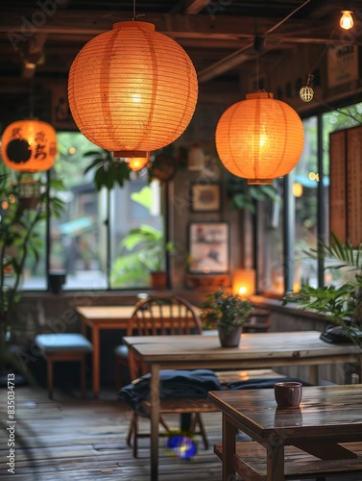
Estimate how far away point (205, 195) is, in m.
8.34
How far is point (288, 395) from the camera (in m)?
3.40
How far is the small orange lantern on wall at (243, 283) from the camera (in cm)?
792.6
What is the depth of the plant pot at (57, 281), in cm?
810.2
